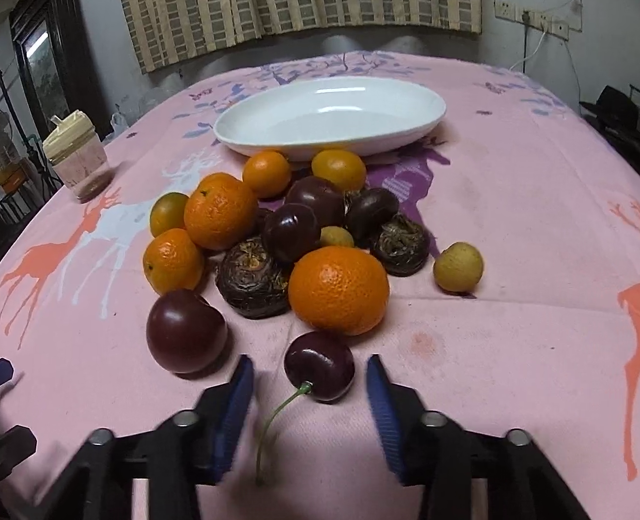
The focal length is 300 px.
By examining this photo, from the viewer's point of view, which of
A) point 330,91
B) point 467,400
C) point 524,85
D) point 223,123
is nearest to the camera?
point 467,400

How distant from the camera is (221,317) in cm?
13.3

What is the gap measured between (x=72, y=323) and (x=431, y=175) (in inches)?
12.25

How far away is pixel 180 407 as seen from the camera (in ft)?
0.39

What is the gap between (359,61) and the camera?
1.828ft

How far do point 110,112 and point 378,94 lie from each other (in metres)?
1.68

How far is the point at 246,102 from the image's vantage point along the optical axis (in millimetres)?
353

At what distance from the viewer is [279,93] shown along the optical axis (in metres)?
0.38

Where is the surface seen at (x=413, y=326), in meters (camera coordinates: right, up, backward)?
(0.045, -0.031, -0.137)

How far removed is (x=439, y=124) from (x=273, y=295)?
28.5cm

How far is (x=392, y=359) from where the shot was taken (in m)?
0.13

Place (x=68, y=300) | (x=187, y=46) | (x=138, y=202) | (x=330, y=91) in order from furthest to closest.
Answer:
1. (x=187, y=46)
2. (x=330, y=91)
3. (x=138, y=202)
4. (x=68, y=300)

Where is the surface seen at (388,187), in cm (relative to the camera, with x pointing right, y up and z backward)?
(5.3, 5.6, -22.1)

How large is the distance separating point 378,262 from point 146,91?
5.392ft

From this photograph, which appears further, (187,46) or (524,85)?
(187,46)

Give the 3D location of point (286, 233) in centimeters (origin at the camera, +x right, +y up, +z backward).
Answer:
(-1.5, 1.2, -13.3)

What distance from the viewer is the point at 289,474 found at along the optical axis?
9.5cm

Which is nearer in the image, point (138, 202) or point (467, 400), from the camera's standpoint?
point (467, 400)

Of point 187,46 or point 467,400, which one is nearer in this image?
point 467,400

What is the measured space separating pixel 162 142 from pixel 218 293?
14.04 inches

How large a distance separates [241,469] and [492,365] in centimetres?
12.0

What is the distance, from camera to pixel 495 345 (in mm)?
122

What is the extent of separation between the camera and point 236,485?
0.301 feet
